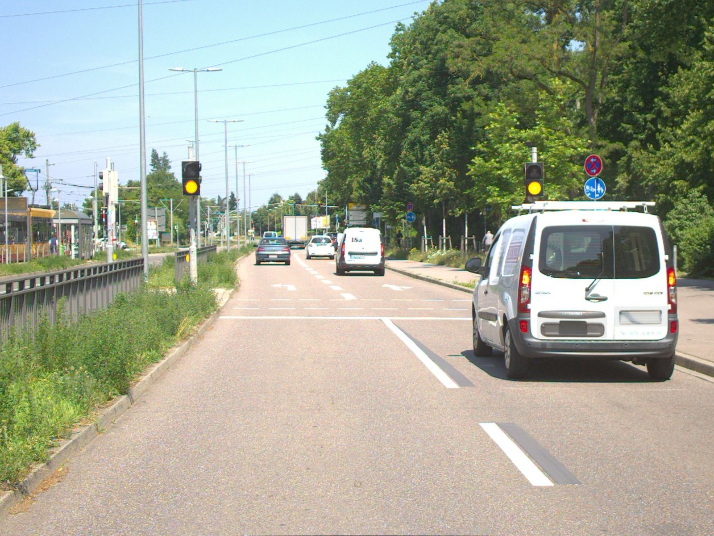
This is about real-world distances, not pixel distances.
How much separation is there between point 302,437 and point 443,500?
2.89 metres

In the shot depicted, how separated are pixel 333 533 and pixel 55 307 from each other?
925cm

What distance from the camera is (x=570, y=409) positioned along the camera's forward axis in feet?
44.1

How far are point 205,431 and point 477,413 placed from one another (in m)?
2.54

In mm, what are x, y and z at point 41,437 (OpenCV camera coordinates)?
(-2055, 1093, 9961)

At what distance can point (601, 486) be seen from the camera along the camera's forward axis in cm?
928

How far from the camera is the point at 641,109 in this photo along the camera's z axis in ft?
206

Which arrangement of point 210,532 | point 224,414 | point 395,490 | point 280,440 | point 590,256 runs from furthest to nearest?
1. point 590,256
2. point 224,414
3. point 280,440
4. point 395,490
5. point 210,532

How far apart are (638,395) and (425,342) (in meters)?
7.27

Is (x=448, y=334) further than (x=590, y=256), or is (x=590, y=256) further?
(x=448, y=334)

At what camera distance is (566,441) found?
11376 mm

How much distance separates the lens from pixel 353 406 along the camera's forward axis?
13574 mm

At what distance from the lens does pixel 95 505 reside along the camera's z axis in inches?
337

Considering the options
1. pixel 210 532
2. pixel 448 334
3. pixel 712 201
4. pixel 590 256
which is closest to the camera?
pixel 210 532

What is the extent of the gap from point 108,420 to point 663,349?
244 inches

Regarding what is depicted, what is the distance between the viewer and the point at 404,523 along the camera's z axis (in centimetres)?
813

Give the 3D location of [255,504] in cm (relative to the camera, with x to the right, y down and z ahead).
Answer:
(-57, 131, 857)

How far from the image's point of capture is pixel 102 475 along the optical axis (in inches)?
381

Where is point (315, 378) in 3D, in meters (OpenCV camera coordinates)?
(-0.44, 1.16, 16.17)

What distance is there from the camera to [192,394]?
47.5 ft

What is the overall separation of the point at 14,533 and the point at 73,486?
1.49 m

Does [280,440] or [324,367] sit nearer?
[280,440]

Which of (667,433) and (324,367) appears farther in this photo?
(324,367)
